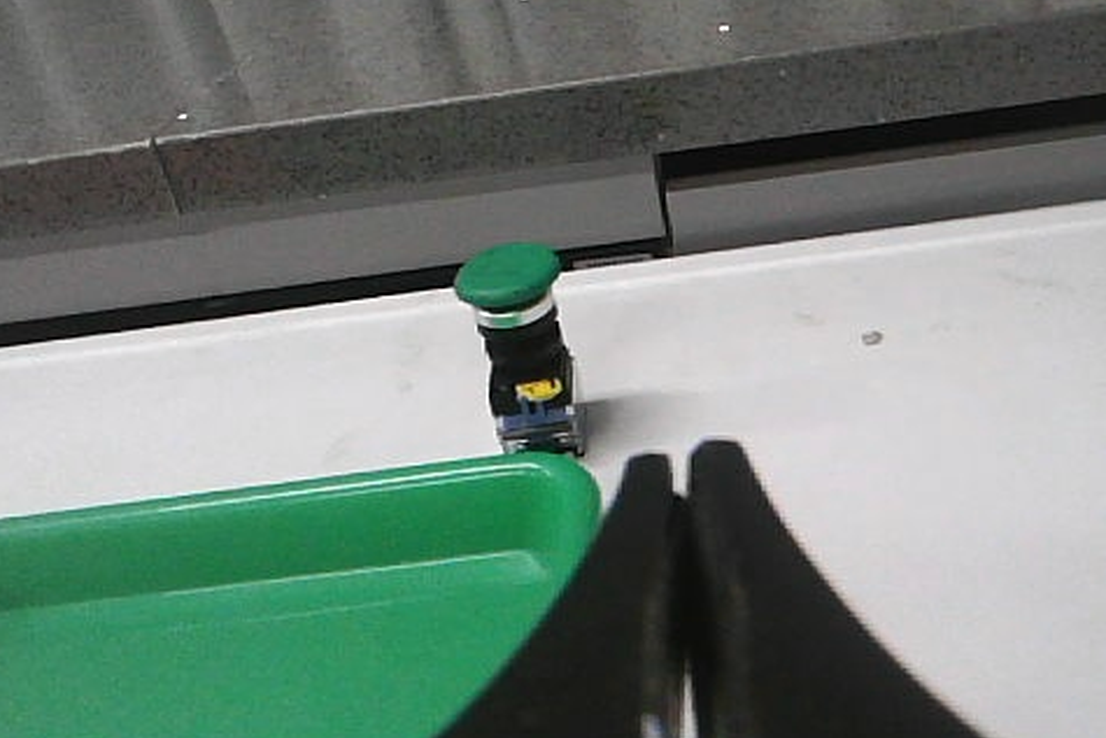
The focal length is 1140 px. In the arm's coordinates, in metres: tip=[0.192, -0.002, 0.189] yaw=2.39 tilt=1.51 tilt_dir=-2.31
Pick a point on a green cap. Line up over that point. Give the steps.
Green cap: at (506, 278)
Going straight down, the gripper lands: below the image
Offset right in the image ≈ -0.079 m
Offset up in the image ≈ 0.268 m
Image right, in the arm's axes = (cos(yaw), sin(yaw)) = (cos(2.39), sin(2.39)) = (-0.731, 0.683)
Image up, in the arm's axes = (-sin(yaw), cos(yaw)) = (-0.683, -0.731)
Move = offset right × image right + offset up × image up = -0.079 × (-0.731, 0.683) + 0.268 × (-0.683, -0.731) = (-0.125, -0.250) m
Target = tip + move = (0.192, -0.002) + (-0.125, -0.250) = (0.067, -0.252) m
Distance to move = √((-0.125)² + (-0.250)²) = 0.280 m
Lined up before moving (within 0.02 m)? 0.280 ≥ 0.02, so no
